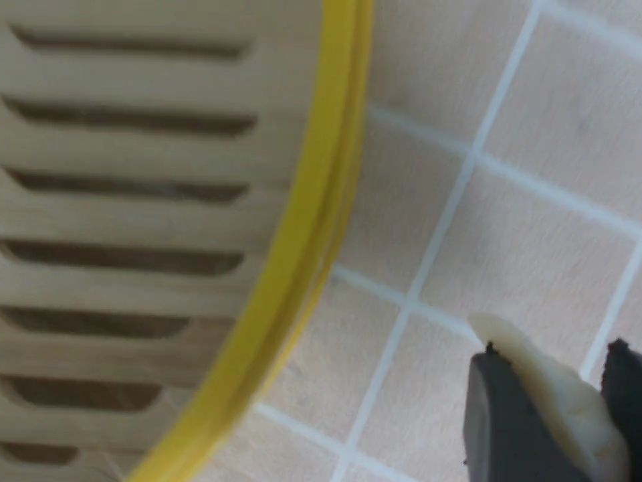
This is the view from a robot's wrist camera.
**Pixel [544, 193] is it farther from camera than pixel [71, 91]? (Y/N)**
Y

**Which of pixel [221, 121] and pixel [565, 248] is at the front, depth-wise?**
pixel [221, 121]

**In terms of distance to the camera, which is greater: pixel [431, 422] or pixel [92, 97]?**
pixel [431, 422]

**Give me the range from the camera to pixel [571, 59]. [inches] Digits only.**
6.0

